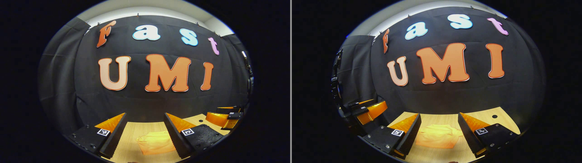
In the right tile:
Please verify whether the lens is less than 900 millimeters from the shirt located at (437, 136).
Yes.

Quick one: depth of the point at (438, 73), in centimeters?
51.9 centimeters or so.

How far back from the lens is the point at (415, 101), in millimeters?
664 millimeters or so.

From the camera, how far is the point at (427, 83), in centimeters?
Roughly 56.2 centimeters from the viewpoint.

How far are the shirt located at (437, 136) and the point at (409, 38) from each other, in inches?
About 35.2 inches apart.

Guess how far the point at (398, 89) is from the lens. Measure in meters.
0.657 meters, roughly.

